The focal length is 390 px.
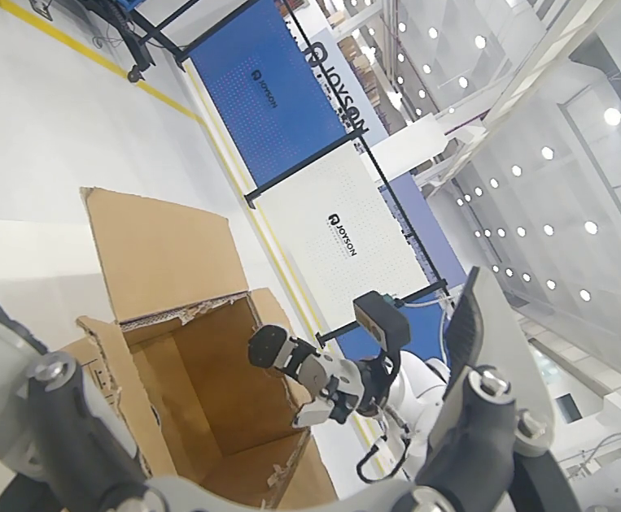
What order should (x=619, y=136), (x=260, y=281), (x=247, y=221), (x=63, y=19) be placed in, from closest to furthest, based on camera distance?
(x=63, y=19) < (x=260, y=281) < (x=247, y=221) < (x=619, y=136)

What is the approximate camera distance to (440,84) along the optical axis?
21.891 ft

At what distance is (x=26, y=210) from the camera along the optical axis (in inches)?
47.42

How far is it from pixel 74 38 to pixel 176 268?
229.0 centimetres

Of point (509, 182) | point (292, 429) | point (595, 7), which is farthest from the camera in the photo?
point (509, 182)

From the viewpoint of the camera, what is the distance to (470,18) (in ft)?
17.803

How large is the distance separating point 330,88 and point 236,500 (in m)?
3.290

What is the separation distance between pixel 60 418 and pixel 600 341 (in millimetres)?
8669

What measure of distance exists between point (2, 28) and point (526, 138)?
22.273 feet

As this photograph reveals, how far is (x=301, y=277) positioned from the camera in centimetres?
330.4

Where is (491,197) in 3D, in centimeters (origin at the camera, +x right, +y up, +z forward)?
(333.4, 107.0, 734.9)

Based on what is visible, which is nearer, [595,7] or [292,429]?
[292,429]

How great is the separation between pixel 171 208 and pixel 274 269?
2.801 m

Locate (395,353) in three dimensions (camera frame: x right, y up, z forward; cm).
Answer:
(9.3, -10.7, 43.5)

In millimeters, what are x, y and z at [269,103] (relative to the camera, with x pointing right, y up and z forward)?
(-345, 1296, 3286)

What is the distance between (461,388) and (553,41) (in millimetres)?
5670

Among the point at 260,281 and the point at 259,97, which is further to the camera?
the point at 259,97

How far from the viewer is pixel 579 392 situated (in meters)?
6.744

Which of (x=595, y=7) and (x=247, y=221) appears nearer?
(x=247, y=221)

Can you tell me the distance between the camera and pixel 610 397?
238.40 inches

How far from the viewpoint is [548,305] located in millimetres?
7481

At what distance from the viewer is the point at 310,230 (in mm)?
3256

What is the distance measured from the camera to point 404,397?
47.8 cm
